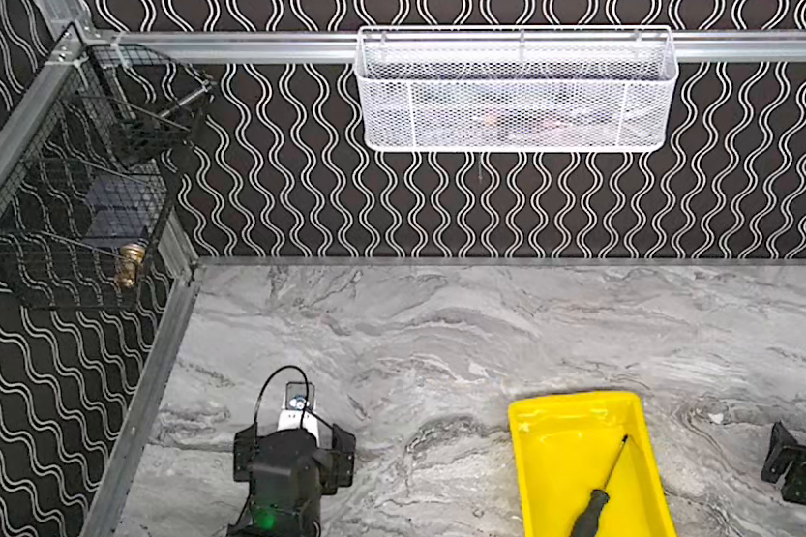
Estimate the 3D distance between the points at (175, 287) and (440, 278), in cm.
47.1
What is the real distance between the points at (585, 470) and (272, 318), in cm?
55.5
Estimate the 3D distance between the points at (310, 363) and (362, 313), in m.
0.12
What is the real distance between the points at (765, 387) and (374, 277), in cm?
64.2
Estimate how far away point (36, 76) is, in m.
0.88
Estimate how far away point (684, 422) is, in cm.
103.3
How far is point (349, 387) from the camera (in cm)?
108.3
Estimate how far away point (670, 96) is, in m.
0.90
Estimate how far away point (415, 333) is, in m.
1.14
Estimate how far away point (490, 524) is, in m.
0.93
